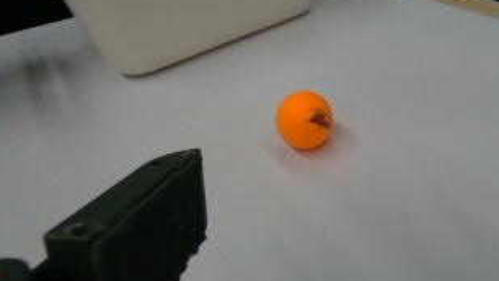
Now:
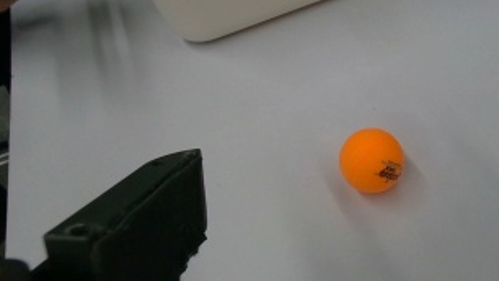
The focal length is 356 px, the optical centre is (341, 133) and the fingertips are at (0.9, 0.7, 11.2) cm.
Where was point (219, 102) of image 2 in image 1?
[160, 114]
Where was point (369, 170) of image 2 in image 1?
[301, 119]
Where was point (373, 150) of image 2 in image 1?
[302, 103]
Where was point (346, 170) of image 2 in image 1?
[282, 128]
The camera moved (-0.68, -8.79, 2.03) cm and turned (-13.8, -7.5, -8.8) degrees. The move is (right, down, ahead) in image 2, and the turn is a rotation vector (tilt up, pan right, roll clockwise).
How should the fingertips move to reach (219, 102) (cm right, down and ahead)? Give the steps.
In image 1: (160, 114)
Lens distortion: small
With the camera's turn undone = (160, 114) rotated by (13.8, 7.5, 8.8) degrees = (219, 5)
Parallax in y = 5 - 102 = -97 px
Pixels from centre = 5 - 133 = -128 px
Depth = (focal length * move down - pixels from centre * move ahead) / parallax = (356 * (-8.79) - (-128) * 2.03) / (-97) = (-3129.24 - (-259.84)) / (-97) = -2869.4 / (-97) = 29.6 cm
Right of the camera = (x - centre x) * depth / focal length = (219 - 341) * 29.6 / 356 = -10.1 cm
Down from the camera = (y - centre y) * depth / focal length = (102 - 133) * 29.6 / 356 = -2.6 cm
Offset = (right, down, depth) - fingertips = (-10.1, -2.6, 29.6) - (0.9, 0.7, 11.2) = (-11.0, -3.3, 18.4) cm
Would closing now pinch that exact spot? no
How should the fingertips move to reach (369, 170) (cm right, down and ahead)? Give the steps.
In image 1: (301, 119)
Lens distortion: small
With the camera's turn undone = (301, 119) rotated by (13.8, 7.5, 8.8) degrees = (357, 28)
Parallax in y = 28 - 170 = -142 px
Pixels from centre = 28 - 133 = -105 px
Depth = (focal length * move down - pixels from centre * move ahead) / parallax = (356 * (-8.79) - (-105) * 2.03) / (-142) = (-3129.24 - (-213.15)) / (-142) = -2916.09 / (-142) = 20.5 cm
Right of the camera = (x - centre x) * depth / focal length = (369 - 341) * 20.5 / 356 = 1.6 cm
Down from the camera = (y - centre y) * depth / focal length = (170 - 133) * 20.5 / 356 = 2.1 cm
Offset = (right, down, depth) - fingertips = (1.6, 2.1, 20.5) - (0.9, 0.7, 11.2) = (0.7, 1.4, 9.3) cm
Would closing now pinch that exact spot? no
